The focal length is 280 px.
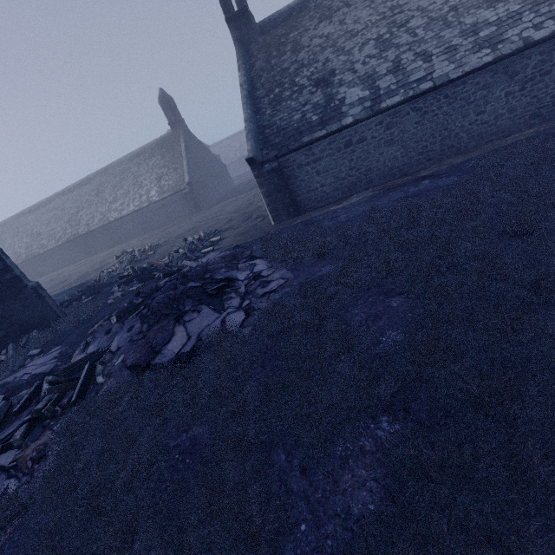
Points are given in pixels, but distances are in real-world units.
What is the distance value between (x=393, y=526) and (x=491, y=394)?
177cm

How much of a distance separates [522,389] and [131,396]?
6203mm

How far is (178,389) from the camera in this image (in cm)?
520

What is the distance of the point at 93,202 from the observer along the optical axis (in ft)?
116

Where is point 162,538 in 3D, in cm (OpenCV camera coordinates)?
(-130, 296, 314)

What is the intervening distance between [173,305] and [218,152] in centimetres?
7692

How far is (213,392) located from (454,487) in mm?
3680

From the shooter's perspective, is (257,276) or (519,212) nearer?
(519,212)

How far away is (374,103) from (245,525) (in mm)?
13421

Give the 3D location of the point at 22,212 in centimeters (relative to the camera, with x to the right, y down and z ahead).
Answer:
(-3805, -963, 4134)

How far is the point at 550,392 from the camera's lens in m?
2.87

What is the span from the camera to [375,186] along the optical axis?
1262 cm

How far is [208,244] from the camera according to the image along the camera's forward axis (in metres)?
15.2

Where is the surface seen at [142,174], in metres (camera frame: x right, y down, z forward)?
(-16.10, -12.27, 33.12)

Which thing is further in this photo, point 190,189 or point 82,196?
point 82,196

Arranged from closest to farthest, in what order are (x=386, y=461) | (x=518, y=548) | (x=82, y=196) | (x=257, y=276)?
(x=518, y=548) → (x=386, y=461) → (x=257, y=276) → (x=82, y=196)

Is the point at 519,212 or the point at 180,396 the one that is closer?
the point at 180,396

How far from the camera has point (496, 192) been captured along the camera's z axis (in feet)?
23.2

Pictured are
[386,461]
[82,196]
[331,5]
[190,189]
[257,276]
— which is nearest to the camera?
[386,461]

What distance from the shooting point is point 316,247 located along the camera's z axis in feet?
27.5

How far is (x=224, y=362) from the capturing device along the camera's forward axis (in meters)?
5.41

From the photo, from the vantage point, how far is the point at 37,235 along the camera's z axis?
38.1 metres

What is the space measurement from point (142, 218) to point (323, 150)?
2702 centimetres
